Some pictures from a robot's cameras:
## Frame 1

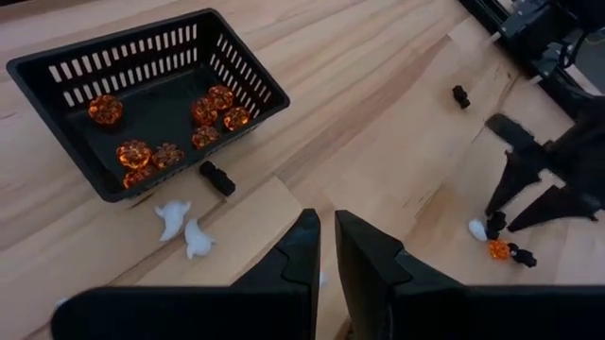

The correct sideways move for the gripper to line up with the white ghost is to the left.
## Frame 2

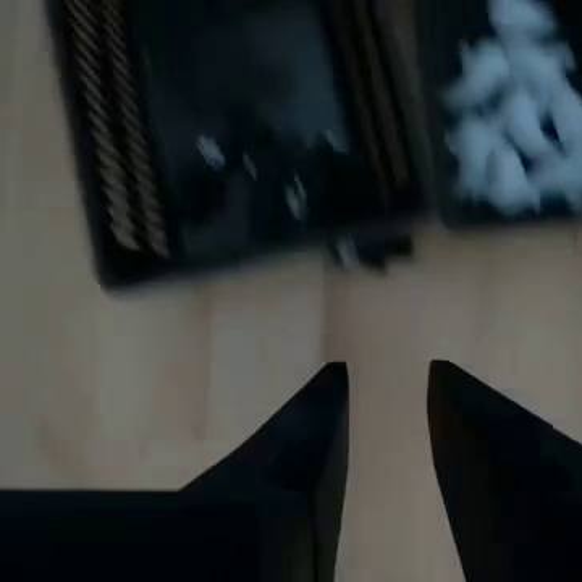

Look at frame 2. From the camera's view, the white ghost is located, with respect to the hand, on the right.
